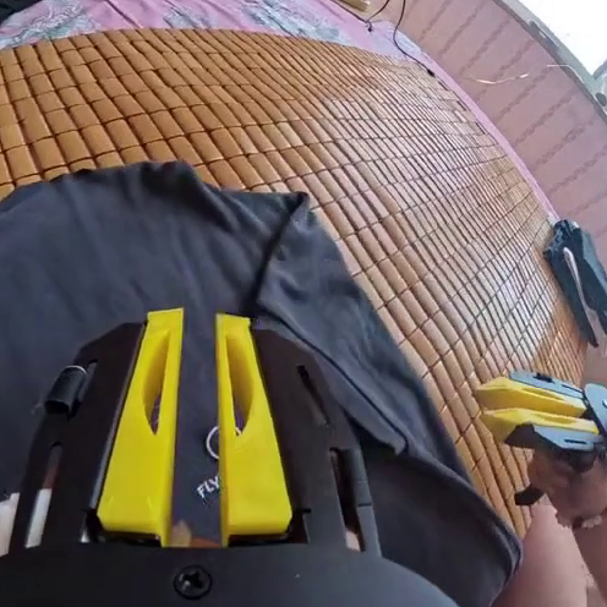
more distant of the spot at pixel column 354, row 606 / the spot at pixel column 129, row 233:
spot at pixel column 129, row 233
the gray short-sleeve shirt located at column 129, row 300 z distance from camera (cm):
21
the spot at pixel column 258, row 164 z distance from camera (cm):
33
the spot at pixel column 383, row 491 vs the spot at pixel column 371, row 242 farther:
spot at pixel column 371, row 242
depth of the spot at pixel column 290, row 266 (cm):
29
